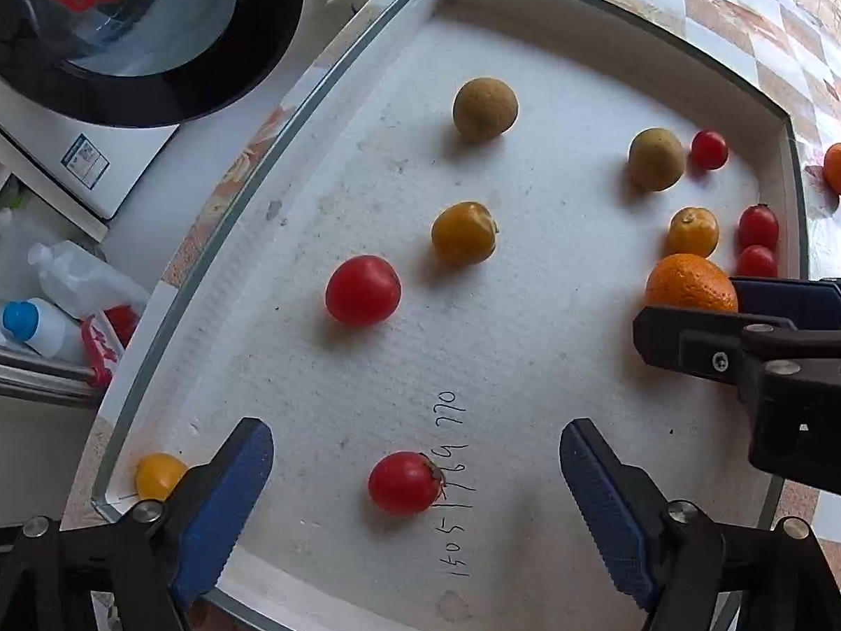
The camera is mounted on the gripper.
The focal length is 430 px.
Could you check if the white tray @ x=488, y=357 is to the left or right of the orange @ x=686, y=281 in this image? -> left
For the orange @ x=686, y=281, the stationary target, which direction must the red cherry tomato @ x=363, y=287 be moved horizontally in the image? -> right
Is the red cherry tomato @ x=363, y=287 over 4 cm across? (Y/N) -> N
